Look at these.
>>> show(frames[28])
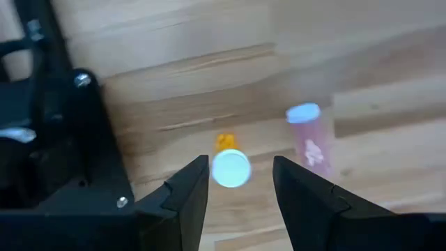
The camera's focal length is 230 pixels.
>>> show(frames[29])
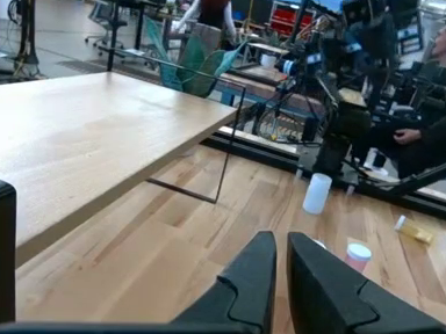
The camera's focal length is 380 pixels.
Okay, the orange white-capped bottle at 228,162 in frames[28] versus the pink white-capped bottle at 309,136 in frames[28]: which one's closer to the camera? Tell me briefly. The orange white-capped bottle is closer.
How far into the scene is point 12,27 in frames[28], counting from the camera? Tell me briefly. Close to 17.5 centimeters.
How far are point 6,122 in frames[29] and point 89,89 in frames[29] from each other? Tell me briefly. Roughly 14.9 centimeters.
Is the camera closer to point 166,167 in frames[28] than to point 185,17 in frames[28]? No
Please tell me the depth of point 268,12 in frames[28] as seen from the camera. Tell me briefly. Around 18.6 centimeters.
